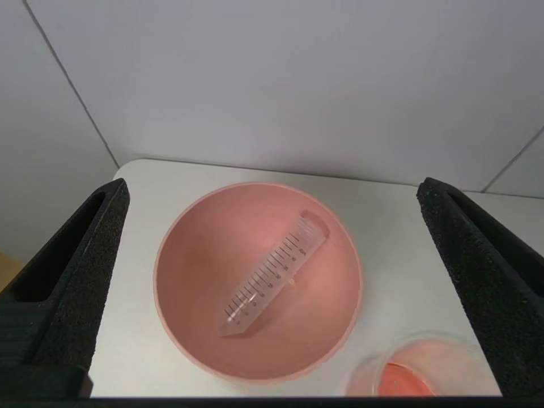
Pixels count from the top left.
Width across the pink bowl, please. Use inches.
Around 5.8 inches, I'd say.

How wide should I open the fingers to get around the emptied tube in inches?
1.0 inches or so.

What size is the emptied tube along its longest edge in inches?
That's around 4.8 inches.

